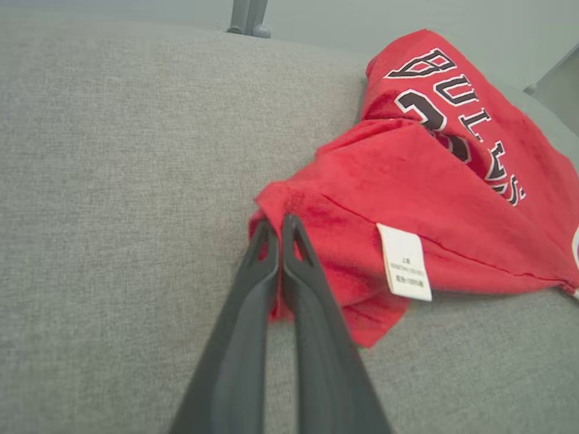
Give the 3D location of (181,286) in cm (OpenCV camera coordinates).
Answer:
(-5.5, 3.6, 14.9)

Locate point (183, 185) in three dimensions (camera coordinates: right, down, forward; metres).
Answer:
(-0.065, -0.019, 0.178)

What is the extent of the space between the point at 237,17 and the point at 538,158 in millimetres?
567

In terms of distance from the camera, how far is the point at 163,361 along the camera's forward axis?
0.131 metres

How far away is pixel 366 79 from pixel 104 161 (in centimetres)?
28.7

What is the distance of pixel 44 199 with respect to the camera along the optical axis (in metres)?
0.147

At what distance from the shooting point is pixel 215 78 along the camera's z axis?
24.7cm

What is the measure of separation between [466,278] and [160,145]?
0.206 m

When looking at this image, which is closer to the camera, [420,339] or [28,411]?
[28,411]

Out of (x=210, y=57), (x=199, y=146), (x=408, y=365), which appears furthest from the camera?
(x=210, y=57)

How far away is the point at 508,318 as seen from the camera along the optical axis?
0.693ft

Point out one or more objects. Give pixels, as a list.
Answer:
- red fabric (417, 199)

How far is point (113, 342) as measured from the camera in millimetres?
127

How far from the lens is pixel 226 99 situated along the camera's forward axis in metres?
0.234

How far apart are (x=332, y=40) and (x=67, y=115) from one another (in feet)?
2.154

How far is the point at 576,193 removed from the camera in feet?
0.975

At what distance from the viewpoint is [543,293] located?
23.6cm

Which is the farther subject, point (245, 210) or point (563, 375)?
point (563, 375)
